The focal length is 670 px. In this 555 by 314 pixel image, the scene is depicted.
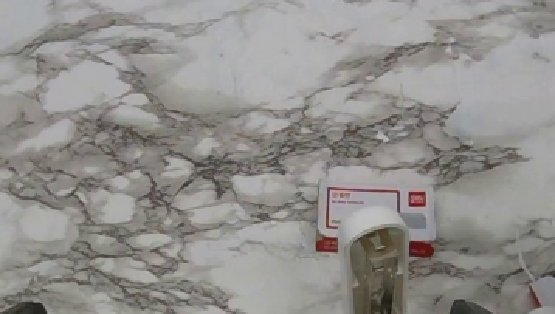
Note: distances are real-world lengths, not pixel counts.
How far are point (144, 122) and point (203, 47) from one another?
2.83 inches

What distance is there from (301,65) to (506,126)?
0.140 metres

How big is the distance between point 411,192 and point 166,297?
0.155 m

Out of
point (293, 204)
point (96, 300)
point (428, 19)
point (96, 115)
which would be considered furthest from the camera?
point (428, 19)

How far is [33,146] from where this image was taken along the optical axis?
43.6cm

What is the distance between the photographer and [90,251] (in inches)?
15.58

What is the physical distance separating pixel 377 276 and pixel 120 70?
0.257 meters

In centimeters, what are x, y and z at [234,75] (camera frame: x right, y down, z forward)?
(-2.9, -5.4, 46.2)

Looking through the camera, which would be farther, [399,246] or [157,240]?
[157,240]

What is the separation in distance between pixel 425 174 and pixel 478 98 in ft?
0.229

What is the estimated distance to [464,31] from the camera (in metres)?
0.476

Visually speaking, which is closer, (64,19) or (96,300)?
(96,300)

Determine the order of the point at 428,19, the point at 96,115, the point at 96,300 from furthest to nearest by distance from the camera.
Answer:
the point at 428,19, the point at 96,115, the point at 96,300

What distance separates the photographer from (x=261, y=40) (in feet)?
1.563

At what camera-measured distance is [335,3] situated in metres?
0.493

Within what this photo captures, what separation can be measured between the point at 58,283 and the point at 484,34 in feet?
1.069

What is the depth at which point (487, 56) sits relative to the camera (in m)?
0.465

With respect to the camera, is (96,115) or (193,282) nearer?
(193,282)

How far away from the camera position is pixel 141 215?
1.335 feet

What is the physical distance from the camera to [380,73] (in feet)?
1.508

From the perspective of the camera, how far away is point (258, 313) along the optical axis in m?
0.373

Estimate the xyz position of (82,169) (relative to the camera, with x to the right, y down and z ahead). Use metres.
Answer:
(-0.123, 0.008, 0.426)

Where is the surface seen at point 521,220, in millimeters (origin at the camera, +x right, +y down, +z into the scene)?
(146, 38, 399)
